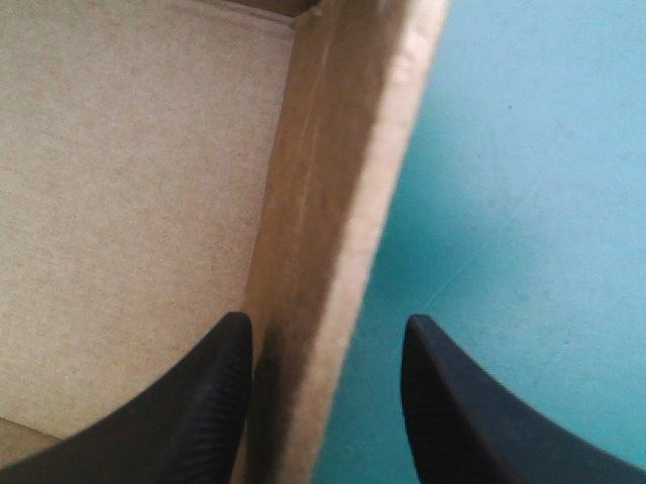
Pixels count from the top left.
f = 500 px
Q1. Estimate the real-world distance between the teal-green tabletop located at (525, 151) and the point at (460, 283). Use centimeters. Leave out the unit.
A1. 4.9

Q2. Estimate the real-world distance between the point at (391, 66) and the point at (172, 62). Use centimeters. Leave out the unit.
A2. 11.4

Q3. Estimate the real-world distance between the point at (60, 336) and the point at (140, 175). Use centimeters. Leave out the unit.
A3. 7.1

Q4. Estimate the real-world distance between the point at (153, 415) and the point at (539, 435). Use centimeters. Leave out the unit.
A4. 5.6

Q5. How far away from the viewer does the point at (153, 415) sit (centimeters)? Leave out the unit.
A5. 7.5

